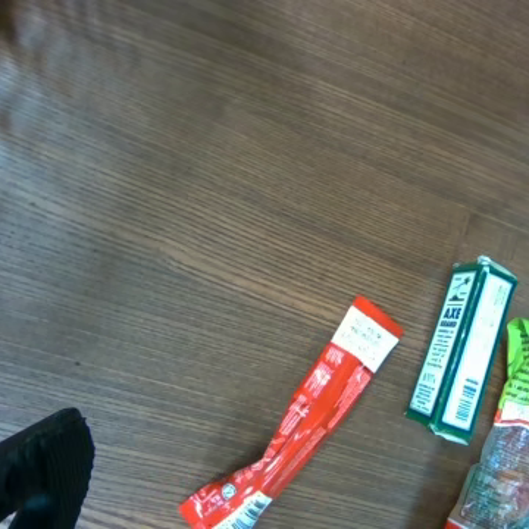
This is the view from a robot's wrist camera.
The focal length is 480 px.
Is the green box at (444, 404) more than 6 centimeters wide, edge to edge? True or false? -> false
